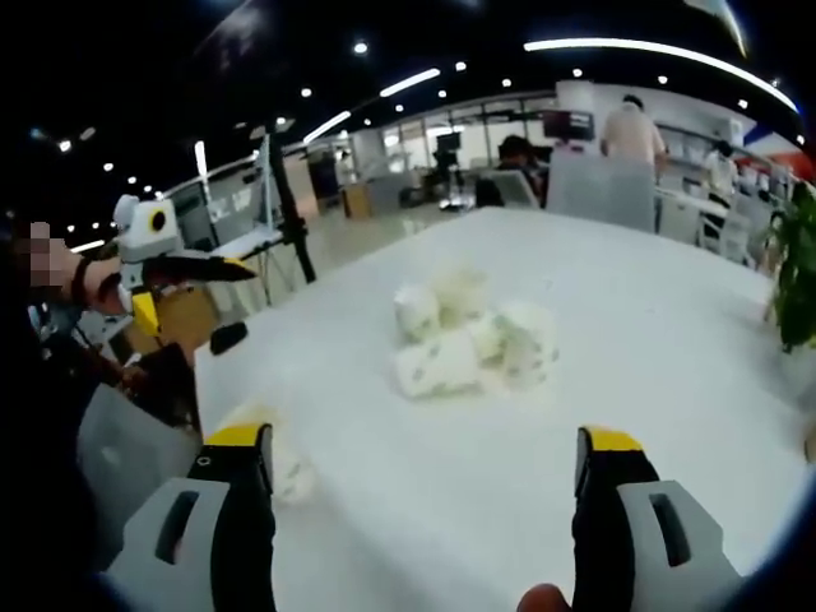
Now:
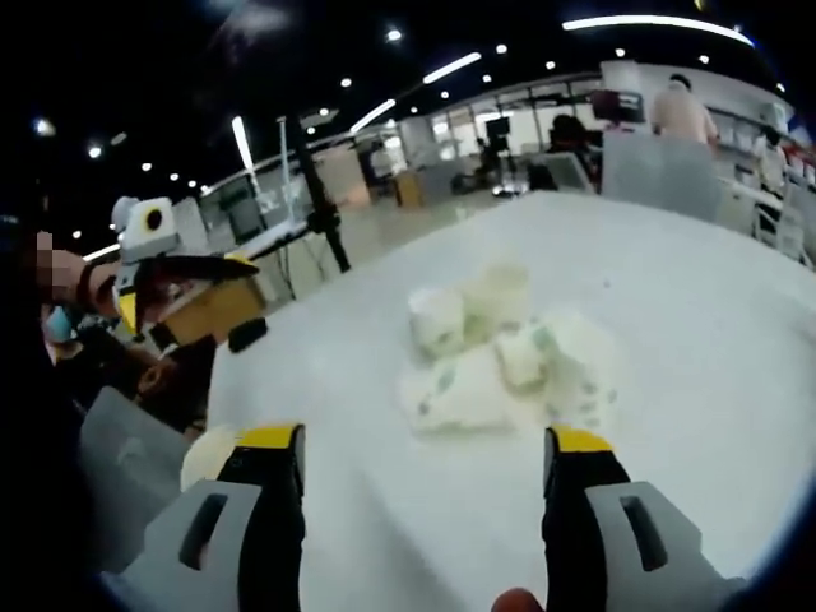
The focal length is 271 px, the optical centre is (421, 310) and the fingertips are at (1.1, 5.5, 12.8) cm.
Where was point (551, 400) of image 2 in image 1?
[509, 365]
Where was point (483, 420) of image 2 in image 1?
[462, 382]
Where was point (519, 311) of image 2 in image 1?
[479, 304]
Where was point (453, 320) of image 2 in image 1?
[431, 310]
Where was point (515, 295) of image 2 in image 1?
[476, 291]
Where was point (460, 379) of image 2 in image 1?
[444, 351]
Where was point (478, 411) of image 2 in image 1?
[459, 373]
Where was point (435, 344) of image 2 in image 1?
[418, 329]
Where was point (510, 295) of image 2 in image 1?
[472, 291]
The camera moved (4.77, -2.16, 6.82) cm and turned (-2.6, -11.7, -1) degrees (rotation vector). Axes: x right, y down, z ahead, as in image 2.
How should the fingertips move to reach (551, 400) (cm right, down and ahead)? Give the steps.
In image 1: (509, 365)
Lens distortion: too large to triangulate
Depth ~ 17.8 cm
Right of the camera ~ 9.7 cm
Down from the camera ~ 6.8 cm
Offset = (right, down, depth) - fingertips = (9.7, 6.8, 17.8) - (1.1, 5.5, 12.8) = (8.6, 1.3, 5.0) cm
Between the fingers? no
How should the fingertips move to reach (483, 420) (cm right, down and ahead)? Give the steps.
In image 1: (462, 382)
Lens distortion: too large to triangulate
Depth ~ 18.9 cm
Right of the camera ~ 4.7 cm
Down from the camera ~ 8.3 cm
Offset = (right, down, depth) - fingertips = (4.7, 8.3, 18.9) - (1.1, 5.5, 12.8) = (3.6, 2.8, 6.1) cm
Between the fingers? no
